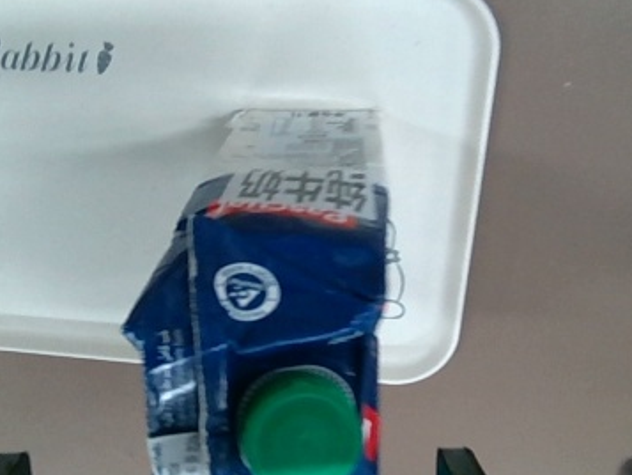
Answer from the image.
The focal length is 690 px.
Operator: Do you see a green cap anywhere? Write 1 for yes and 0 for no.
Robot: 1
Operator: is the point at (50,169) behind the point at (13,459) depth-wise
Write 1 for yes and 0 for no.
Robot: 1
Operator: Given the point at (163,351) and the point at (25,139), return the one closer to the camera. Reply in plain English.
Robot: Of the point at (25,139) and the point at (163,351), the one nearer the lens is the point at (163,351).
